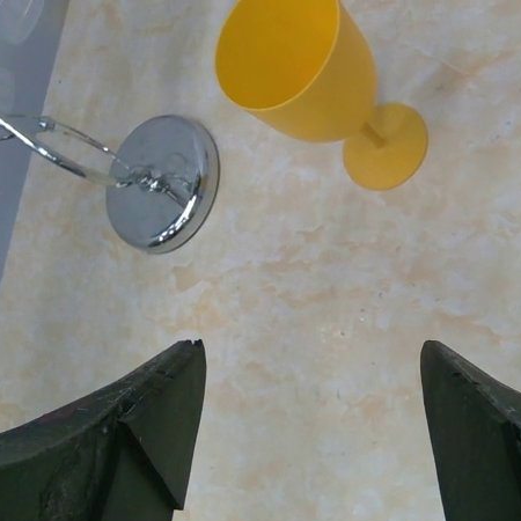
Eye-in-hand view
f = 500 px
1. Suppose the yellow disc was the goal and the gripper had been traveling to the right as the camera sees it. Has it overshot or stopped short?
Stopped short
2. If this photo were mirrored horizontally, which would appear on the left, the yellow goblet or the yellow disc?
The yellow disc
